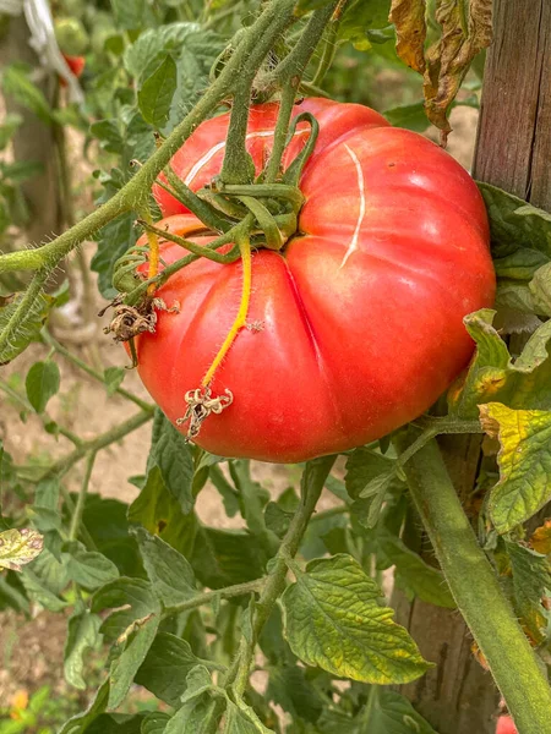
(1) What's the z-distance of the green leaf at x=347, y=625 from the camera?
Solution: ~40.5 centimetres
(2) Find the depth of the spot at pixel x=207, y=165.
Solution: ~41.7 centimetres
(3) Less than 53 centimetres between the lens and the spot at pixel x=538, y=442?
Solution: yes
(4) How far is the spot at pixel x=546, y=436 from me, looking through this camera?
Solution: ~36.2 centimetres
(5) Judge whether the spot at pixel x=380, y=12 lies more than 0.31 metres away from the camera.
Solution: yes
